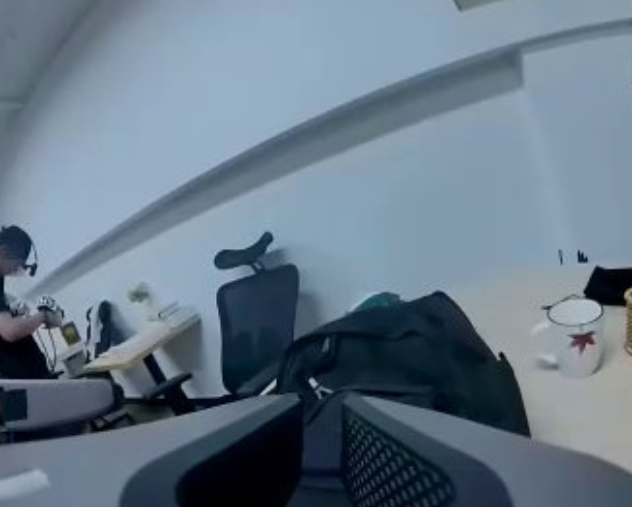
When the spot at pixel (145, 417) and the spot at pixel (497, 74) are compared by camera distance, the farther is the spot at pixel (145, 417).
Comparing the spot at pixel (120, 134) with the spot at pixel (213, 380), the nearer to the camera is the spot at pixel (120, 134).
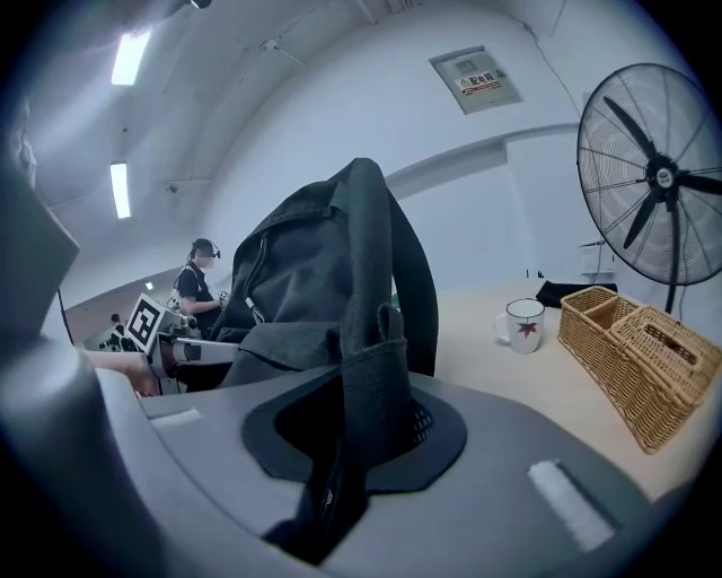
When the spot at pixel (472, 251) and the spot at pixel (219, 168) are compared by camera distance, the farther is the spot at pixel (219, 168).
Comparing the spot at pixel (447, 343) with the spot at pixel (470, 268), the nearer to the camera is the spot at pixel (447, 343).
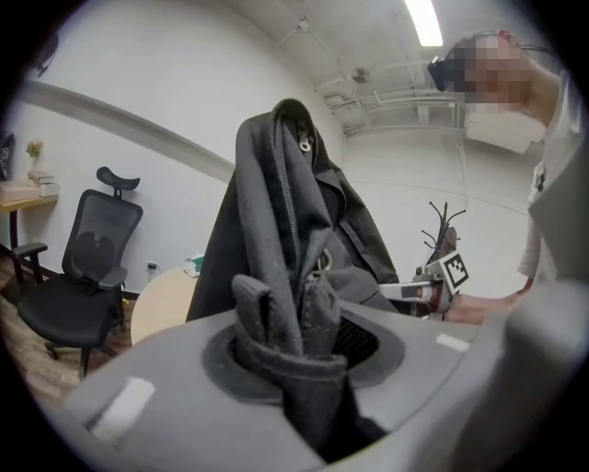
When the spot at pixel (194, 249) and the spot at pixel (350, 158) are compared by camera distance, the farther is the spot at pixel (350, 158).
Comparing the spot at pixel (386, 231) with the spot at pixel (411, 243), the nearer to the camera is the spot at pixel (411, 243).
